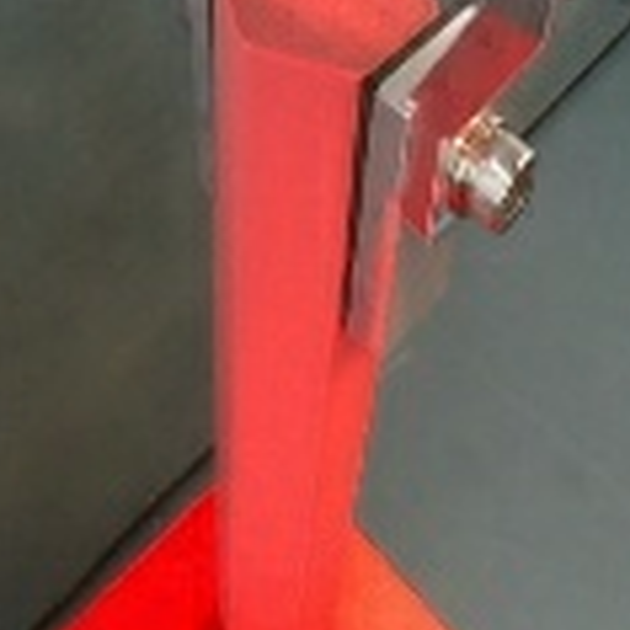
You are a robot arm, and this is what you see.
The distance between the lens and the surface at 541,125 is 463 millimeters.
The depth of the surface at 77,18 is 295 millimeters.
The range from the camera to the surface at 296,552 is 178 millimeters.
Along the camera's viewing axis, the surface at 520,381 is 367 millimeters out.
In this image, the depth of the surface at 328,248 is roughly 139 millimeters.
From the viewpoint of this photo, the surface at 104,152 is 299 millimeters away.
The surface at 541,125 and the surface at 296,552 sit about 331 millimeters from each other.
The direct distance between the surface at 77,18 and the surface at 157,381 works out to 101 millimeters.
